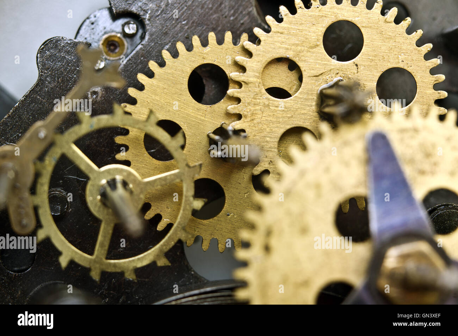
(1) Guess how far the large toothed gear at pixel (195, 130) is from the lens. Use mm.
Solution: ~47 mm.
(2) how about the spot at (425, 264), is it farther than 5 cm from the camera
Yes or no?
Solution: No.
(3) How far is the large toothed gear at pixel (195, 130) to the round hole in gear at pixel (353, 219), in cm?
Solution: ~1.5 cm.
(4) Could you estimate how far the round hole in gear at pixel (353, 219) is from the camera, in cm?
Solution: ~5.0 cm.
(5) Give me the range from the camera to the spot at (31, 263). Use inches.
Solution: ~1.9 in.
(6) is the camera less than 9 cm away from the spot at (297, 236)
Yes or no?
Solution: Yes.
